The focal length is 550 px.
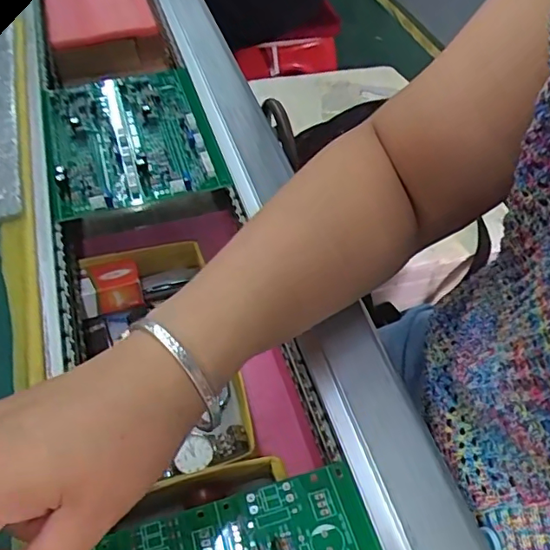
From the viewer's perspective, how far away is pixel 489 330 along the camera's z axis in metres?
0.318

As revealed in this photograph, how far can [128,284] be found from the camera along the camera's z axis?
1.414 ft

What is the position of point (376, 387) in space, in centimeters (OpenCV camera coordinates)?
(5.7, 6.3, 30.8)

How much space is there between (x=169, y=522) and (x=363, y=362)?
13.5cm

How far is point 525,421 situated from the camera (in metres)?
0.244

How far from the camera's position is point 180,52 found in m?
0.569

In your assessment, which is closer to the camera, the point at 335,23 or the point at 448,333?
the point at 448,333

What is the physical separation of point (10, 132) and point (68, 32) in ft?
1.648

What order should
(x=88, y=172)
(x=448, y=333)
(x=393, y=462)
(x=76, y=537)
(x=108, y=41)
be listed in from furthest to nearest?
(x=108, y=41), (x=88, y=172), (x=448, y=333), (x=393, y=462), (x=76, y=537)

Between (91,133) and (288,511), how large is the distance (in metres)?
0.357

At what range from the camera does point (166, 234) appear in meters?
0.510

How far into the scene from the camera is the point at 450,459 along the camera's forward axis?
0.982 feet

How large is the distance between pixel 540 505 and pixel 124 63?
2.212 feet

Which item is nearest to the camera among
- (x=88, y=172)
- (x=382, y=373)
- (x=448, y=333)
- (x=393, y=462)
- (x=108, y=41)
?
(x=393, y=462)

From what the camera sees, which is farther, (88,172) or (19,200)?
(88,172)

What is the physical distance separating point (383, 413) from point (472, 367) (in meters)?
0.054

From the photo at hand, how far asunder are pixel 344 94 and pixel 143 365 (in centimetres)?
70.5

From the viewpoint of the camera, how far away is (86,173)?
1.441 feet

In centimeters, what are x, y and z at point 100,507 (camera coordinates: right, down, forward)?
(-6.2, 8.2, 19.3)

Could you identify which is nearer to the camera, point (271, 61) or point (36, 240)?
point (36, 240)

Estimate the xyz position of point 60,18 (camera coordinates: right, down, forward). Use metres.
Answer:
(-0.326, -0.389, 0.829)

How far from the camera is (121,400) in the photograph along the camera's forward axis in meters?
0.201

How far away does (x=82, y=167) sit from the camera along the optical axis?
0.444 meters
